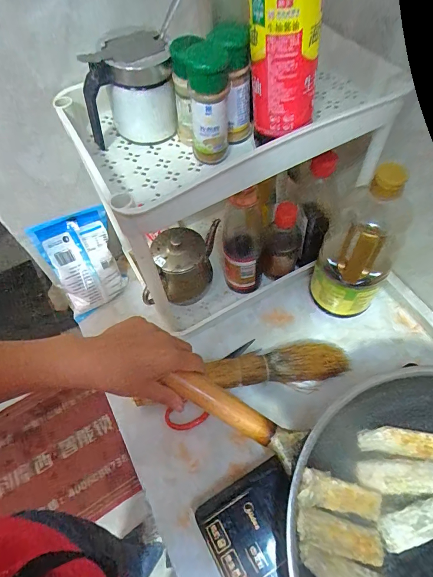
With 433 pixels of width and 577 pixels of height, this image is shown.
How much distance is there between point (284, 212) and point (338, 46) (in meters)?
0.205

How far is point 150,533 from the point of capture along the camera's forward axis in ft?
3.198

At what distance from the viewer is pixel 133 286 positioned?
629mm

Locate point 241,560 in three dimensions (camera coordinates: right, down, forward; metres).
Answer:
(0.027, 0.291, 0.377)

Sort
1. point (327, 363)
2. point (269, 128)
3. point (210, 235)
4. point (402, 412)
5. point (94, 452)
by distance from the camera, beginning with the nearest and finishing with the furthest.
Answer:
point (269, 128), point (402, 412), point (327, 363), point (210, 235), point (94, 452)

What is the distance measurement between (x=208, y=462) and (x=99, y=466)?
834 mm

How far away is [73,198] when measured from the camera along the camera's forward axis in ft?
1.744

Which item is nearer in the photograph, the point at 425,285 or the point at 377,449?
the point at 377,449

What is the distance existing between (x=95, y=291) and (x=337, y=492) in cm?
43.9

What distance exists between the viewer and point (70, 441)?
1194 mm

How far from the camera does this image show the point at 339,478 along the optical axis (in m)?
0.370

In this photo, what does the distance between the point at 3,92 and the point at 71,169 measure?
112mm

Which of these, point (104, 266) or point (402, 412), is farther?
point (104, 266)

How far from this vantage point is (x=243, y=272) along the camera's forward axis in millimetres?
544

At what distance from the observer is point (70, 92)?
0.415 metres

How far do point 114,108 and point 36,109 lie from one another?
0.359ft

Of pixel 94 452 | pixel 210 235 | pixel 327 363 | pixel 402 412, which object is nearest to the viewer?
pixel 402 412

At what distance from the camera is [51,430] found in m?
1.216

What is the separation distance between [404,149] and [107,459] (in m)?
1.179

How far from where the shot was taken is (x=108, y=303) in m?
0.610

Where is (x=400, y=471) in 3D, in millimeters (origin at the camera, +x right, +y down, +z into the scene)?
(207, 205, 394)

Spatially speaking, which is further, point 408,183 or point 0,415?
point 0,415

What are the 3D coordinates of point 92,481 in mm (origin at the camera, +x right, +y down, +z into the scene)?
(-394, 616, 1121)
